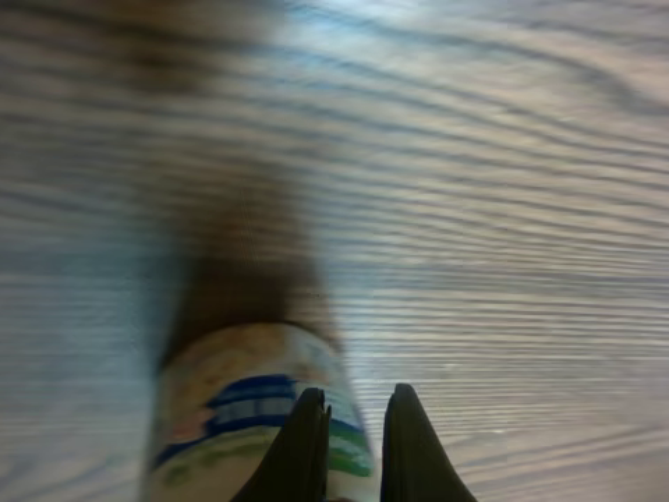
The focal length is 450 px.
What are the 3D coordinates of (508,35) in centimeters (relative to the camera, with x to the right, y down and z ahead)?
(4.3, -5.3, 11.1)

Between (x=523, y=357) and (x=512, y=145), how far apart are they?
93 millimetres

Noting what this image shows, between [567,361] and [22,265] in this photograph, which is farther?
[567,361]

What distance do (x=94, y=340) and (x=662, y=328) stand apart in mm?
216

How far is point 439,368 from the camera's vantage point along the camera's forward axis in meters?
0.175

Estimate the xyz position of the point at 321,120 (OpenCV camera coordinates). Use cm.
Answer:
(-0.3, -3.3, 11.4)

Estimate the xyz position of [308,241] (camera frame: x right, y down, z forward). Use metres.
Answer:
(-0.008, -0.003, 0.133)

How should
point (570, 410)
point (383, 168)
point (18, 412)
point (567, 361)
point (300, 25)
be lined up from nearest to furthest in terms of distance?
point (300, 25), point (383, 168), point (18, 412), point (567, 361), point (570, 410)

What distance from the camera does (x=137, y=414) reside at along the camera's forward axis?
15.8 centimetres

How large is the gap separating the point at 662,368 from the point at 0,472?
0.897 feet

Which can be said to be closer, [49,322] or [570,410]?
[49,322]

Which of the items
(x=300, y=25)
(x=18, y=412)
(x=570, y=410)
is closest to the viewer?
(x=300, y=25)

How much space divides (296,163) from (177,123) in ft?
0.100

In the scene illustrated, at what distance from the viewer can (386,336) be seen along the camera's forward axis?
0.524 feet

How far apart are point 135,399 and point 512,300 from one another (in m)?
0.136

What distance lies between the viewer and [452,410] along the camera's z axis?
19.1 centimetres

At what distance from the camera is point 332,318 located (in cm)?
15.0

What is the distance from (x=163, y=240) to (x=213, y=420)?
0.050m

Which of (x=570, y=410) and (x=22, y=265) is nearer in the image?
(x=22, y=265)

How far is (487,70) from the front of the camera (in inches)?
4.51

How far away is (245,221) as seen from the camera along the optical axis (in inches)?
4.93

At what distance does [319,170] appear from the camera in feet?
0.397

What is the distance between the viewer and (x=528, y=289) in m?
0.160
